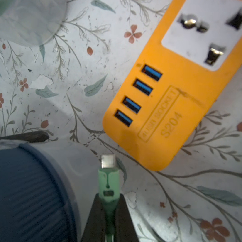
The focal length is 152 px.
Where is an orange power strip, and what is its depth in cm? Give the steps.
Position in the image: (200, 77)
Opposite edges: (156, 27), (229, 80)
Span in pixels = √((229 − 156)² + (80 − 27)²) = 90 px
Actual span ≈ 4.9 cm
Distance from the camera = focal length × actual span ÷ span in pixels = 152 × 4.9 ÷ 90 = 8.3 cm
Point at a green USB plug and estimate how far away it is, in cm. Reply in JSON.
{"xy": [108, 181], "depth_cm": 7.6}
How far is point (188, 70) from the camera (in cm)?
8.4
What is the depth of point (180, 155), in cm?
11.1
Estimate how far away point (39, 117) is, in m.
0.17
